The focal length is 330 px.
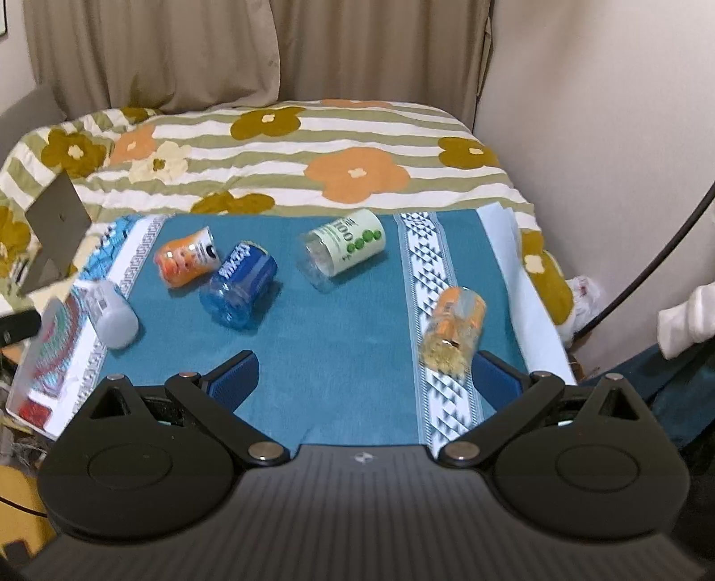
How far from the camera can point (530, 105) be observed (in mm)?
919

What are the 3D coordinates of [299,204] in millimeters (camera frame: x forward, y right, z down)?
(814, -157, -186)

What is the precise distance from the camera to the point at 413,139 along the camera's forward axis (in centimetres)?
105.2

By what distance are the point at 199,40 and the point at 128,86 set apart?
17.69 inches

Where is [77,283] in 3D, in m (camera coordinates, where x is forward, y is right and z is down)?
(0.388, -0.454, 0.009)

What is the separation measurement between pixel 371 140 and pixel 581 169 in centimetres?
65.8

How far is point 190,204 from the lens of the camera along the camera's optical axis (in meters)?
0.815

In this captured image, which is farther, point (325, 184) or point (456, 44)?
point (456, 44)

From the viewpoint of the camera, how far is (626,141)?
554 mm

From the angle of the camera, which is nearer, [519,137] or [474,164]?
[474,164]

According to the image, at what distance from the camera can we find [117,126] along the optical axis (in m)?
1.102

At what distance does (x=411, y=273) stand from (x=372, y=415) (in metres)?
0.200

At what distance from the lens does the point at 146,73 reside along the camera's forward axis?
1.099 m

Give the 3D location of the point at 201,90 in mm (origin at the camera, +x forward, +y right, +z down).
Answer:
(1215, -730, -852)

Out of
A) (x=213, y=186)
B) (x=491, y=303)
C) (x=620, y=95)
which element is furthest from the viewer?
(x=213, y=186)

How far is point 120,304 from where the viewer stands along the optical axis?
323 mm

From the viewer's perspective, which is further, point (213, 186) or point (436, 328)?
point (213, 186)

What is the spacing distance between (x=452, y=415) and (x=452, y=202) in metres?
0.612

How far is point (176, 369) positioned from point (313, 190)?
2.057ft

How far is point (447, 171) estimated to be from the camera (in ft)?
3.022

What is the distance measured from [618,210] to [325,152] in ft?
2.759

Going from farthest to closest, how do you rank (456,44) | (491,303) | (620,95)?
(456,44), (620,95), (491,303)

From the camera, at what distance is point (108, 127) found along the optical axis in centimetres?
107.5
